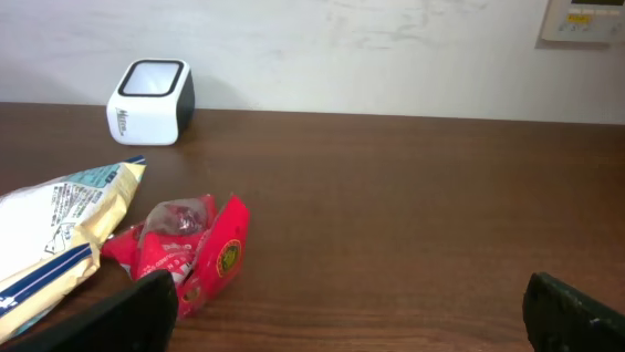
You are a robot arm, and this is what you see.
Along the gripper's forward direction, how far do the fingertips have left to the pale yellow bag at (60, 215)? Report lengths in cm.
16.3 cm
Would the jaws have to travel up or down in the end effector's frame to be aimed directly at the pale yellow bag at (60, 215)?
Down
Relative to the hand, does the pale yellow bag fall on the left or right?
Left
